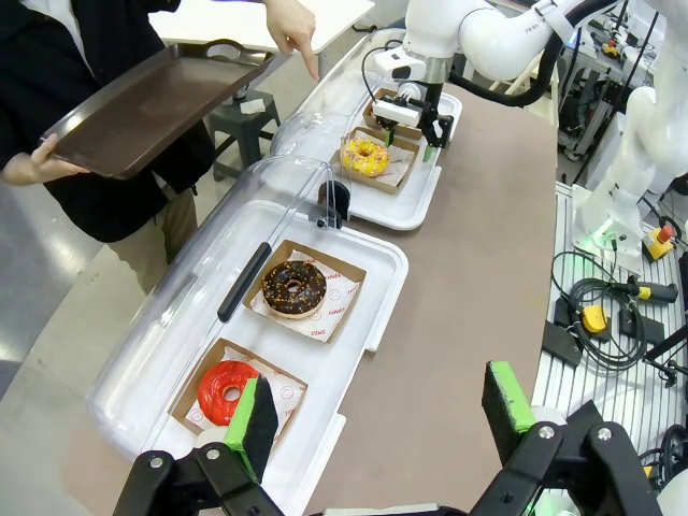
Prompt: Farther one, the red donut near (228, 392) or the chocolate donut near (296, 288)?
A) the red donut B) the chocolate donut
Response: B) the chocolate donut

Prompt: Camera-to-point (514, 326) range?
A) 57.5 cm B) 94.6 cm C) 35.0 cm
Response: A) 57.5 cm

Prompt: What depth would a depth sensor at the camera report for point (662, 298)?
A) 72.9 cm B) 48.1 cm
Response: A) 72.9 cm

Prompt: Which one is less deep in the scene, point (403, 456) or point (18, 242)?
A) point (18, 242) B) point (403, 456)
Response: B) point (403, 456)

Prompt: does point (113, 440) exceed 33 cm in distance from the camera
A) Yes B) No
Response: A) Yes

Prompt: Along the viewing direction, how far away is point (147, 496)?
A) 7.3 cm B) 3.7 cm C) 1.9 cm
Response: A) 7.3 cm

